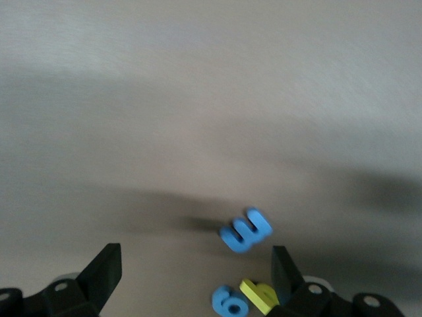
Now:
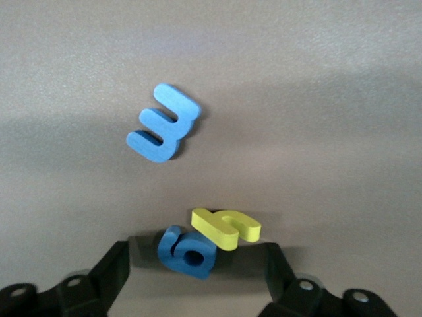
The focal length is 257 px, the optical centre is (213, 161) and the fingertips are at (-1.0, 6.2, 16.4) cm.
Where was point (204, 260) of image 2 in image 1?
[240, 311]
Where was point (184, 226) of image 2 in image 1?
[233, 287]
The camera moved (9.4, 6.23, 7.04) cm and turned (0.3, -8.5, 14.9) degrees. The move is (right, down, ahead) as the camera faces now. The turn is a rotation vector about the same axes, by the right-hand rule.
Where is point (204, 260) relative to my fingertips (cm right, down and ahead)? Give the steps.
Same point in image 1: (240, 311)
Lens distortion: small
Corrected for the turn = (240, 311) rotated by (-0.3, 8.5, -14.9) degrees = (319, 301)
Disparity in x = 319 - 204 = 115 px
Pixels from centre = 319 - 213 = 106 px
Depth = (focal length * move right - pixels from centre * move ahead) / disparity = (257 * 9.4 - 106 * 7.04) / 115 = (2415.8 - 746.24) / 115 = 1669.56 / 115 = 14.5 cm
Right of the camera = (x - centre x) * depth / focal length = (204 - 213) * 14.5 / 257 = -0.5 cm
Down from the camera = (y - centre y) * depth / focal length = (260 - 161) * 14.5 / 257 = 5.6 cm
From the fingertips = (right, down, depth) - fingertips = (-0.5, 5.6, 14.5) - (-1.0, 6.2, 16.4) = (0.5, -0.6, -1.9) cm
Would closing now pinch that exact spot? yes
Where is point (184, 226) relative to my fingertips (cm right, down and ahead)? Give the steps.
Same point in image 1: (233, 287)
Lens distortion: small
Corrected for the turn = (233, 287) rotated by (-0.3, 8.5, -14.9) degrees = (305, 278)
Disparity in x = 305 - 184 = 121 px
Pixels from centre = 305 - 213 = 92 px
Depth = (focal length * move right - pixels from centre * move ahead) / disparity = (257 * 9.4 - 92 * 7.04) / 121 = (2415.8 - 647.68) / 121 = 1768.12 / 121 = 14.6 cm
Right of the camera = (x - centre x) * depth / focal length = (184 - 213) * 14.6 / 257 = -1.6 cm
Down from the camera = (y - centre y) * depth / focal length = (226 - 161) * 14.6 / 257 = 3.7 cm
From the fingertips = (right, down, depth) - fingertips = (-1.6, 3.7, 14.6) - (-1.0, 6.2, 16.4) = (-0.6, -2.5, -1.8) cm
Would closing now pinch that exact spot? no
